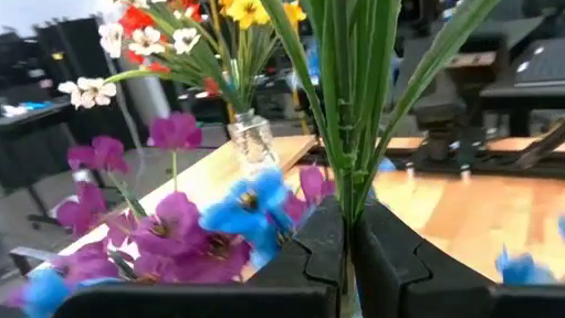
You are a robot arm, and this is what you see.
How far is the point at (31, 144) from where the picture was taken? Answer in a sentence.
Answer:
It's roughly 3.198 metres from the lens.
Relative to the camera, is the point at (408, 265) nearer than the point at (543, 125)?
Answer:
yes
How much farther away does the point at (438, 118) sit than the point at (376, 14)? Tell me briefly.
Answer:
0.568 metres behind.
